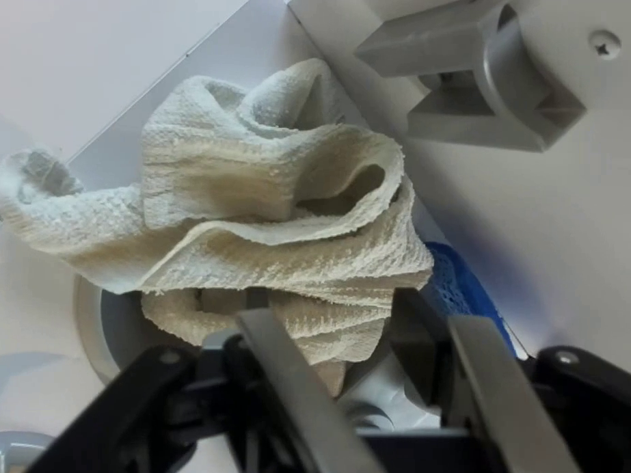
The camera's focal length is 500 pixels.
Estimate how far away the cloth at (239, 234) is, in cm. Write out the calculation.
True span ≈ 14.1 cm
Opposite edges: (110, 291), (402, 164)
Apparent span = √((402 - 110)² + (291 - 164)²) = 318 px
Depth = focal length × true span / apparent span = 500 × 14.1 / 318 = 22.2 cm
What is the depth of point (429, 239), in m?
0.299
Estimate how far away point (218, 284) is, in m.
0.231
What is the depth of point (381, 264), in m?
0.230
